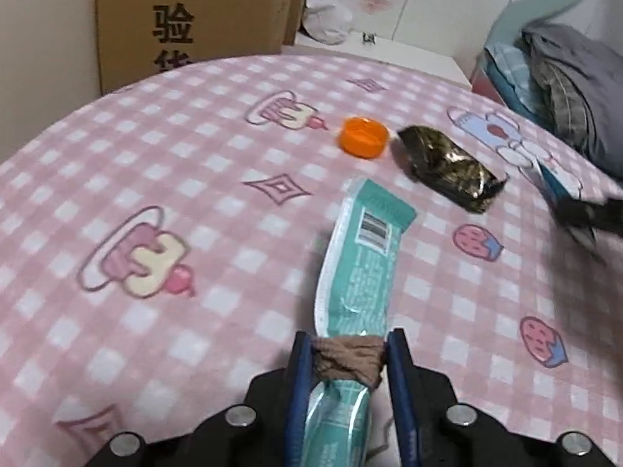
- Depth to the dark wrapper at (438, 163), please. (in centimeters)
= 22.2
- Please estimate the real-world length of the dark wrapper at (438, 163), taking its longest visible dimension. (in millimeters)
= 73
